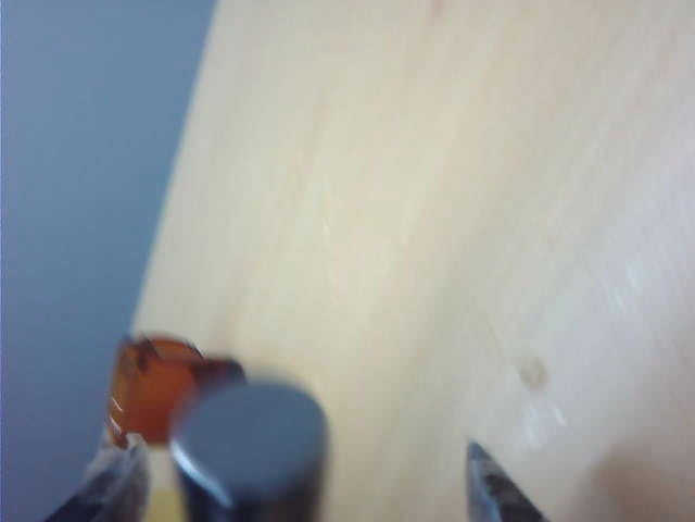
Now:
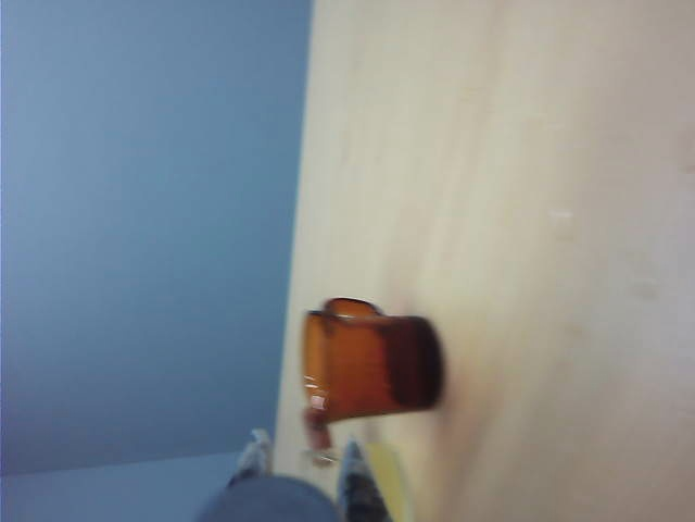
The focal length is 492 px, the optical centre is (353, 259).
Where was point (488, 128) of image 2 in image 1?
[300, 201]
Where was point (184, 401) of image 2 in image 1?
out of view
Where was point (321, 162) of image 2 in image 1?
[182, 213]
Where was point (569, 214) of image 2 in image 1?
[335, 270]
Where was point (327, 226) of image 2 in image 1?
[176, 273]
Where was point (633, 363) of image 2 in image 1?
[354, 379]
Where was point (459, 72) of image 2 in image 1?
[289, 156]
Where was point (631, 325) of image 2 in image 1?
[356, 350]
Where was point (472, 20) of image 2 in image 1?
[302, 120]
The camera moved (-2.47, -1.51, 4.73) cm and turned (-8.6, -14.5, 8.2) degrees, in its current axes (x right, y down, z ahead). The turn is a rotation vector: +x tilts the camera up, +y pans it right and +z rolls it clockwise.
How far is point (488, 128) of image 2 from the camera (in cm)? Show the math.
Match in image 1: (300, 201)
Lens distortion: small
With the camera's turn undone = (300, 201) rotated by (8.6, 14.5, -8.2) degrees = (412, 123)
Disparity in x = 412 - 488 = -76 px
Pixels from centre = 412 - 353 = 59 px
Depth = (focal length * move right - pixels from centre * move ahead) / disparity = (492 * (-2.47) - 59 * 4.73) / (-76) = (-1215.24 - 279.07) / (-76) = -1494.31 / (-76) = 19.7 cm
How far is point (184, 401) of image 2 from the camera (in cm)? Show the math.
Match in image 1: out of view, so can't triangulate
Depth by eye ~ 226.9 cm
